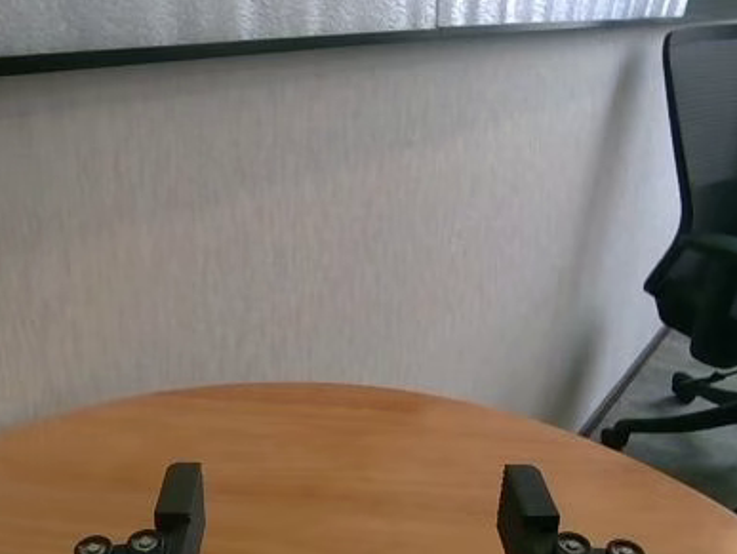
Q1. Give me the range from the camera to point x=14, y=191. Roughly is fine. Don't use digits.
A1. Forty-eight centimetres

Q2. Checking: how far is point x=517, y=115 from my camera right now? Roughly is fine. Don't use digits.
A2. One hundred fifteen centimetres

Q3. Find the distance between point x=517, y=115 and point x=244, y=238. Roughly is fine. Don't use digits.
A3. Sixty-one centimetres

